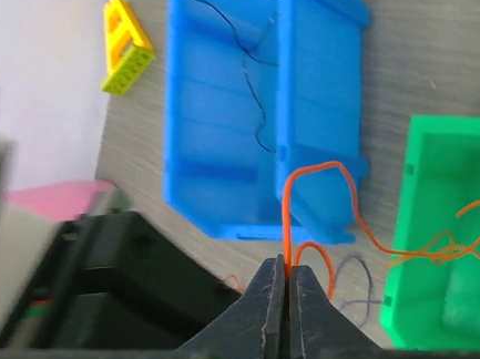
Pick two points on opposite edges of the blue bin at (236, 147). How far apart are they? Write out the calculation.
Real size ≈ 17.2 cm
Edge pixels: (167, 93), (359, 95)
Size in the image = sqrt((359 - 167)^2 + (95 - 93)^2) = 192 px
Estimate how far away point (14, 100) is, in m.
0.700
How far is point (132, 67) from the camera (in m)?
0.661
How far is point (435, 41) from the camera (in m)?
0.389
